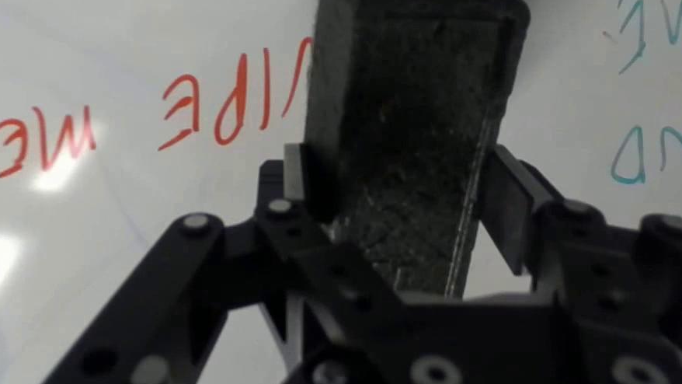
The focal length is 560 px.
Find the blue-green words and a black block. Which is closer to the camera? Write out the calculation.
Blue-green words: pixel (676, 149), depth ≈ 29.9 cm
Black block: pixel (412, 113), depth ≈ 14.8 cm
Compare the depths: 14.8 < 29.9
Closer: black block
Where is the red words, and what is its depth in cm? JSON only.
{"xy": [241, 102], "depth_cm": 24.7}
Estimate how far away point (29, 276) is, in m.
0.239
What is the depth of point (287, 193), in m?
0.132
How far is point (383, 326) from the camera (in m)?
0.084
